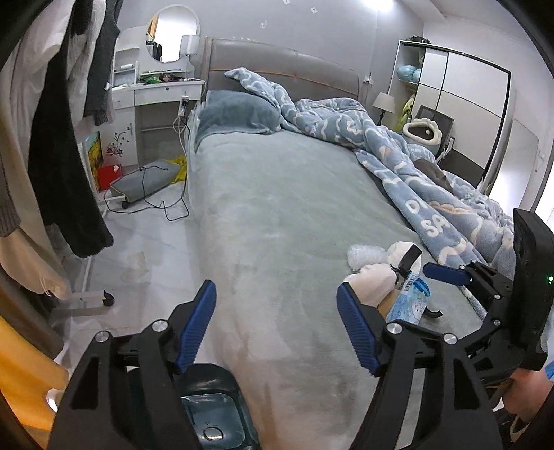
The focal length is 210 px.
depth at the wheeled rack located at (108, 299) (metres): 0.548
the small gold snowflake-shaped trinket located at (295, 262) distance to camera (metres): small gold snowflake-shaped trinket not visible
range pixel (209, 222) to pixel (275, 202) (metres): 0.150
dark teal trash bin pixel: no dark teal trash bin in this image
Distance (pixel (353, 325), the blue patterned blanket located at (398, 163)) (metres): 0.664
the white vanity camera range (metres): 1.033
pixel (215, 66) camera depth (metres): 1.172
